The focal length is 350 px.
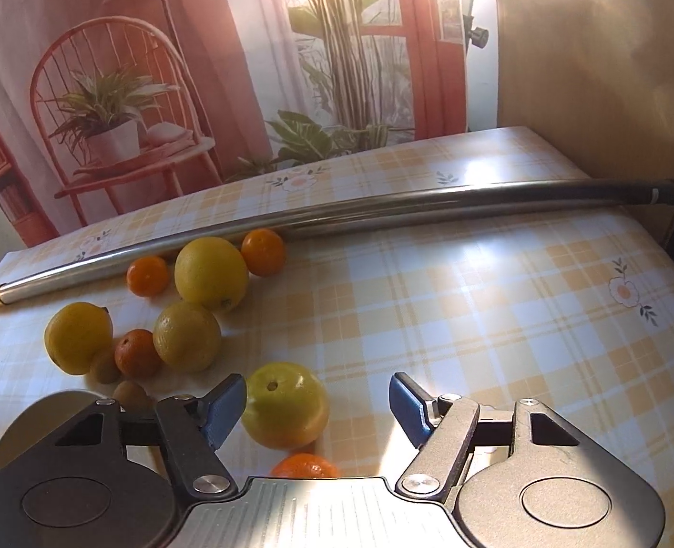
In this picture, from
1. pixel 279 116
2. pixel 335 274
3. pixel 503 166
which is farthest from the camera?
pixel 279 116

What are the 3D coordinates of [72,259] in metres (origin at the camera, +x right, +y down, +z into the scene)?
(-0.342, -0.025, 0.370)

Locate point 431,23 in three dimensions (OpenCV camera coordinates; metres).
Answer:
(0.167, -0.432, 0.485)

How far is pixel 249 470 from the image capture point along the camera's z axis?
0.173 meters

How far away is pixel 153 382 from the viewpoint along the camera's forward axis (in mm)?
223

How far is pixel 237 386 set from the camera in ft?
0.373

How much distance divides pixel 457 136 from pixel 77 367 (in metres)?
0.481

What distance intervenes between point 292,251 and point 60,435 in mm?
246

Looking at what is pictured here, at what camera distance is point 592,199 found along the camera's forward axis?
271 millimetres

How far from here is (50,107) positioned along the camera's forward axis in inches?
20.55

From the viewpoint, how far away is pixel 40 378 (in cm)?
23.8

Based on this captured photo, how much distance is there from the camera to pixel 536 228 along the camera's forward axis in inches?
10.69

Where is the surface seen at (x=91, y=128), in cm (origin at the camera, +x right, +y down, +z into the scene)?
(-51.9, -32.6, 58.4)

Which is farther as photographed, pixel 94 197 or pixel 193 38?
pixel 94 197

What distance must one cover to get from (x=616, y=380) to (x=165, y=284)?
35.3 cm

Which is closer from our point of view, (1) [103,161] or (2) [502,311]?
(2) [502,311]

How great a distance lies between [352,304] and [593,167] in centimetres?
39.6

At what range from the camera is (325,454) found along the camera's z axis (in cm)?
17.5

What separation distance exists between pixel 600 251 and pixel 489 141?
0.712 feet

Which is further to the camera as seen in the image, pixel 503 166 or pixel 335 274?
pixel 503 166

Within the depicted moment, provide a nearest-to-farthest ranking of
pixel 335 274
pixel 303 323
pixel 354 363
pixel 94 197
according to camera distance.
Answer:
1. pixel 354 363
2. pixel 303 323
3. pixel 335 274
4. pixel 94 197

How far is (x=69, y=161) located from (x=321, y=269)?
0.755 m

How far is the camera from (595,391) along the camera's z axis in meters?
0.165
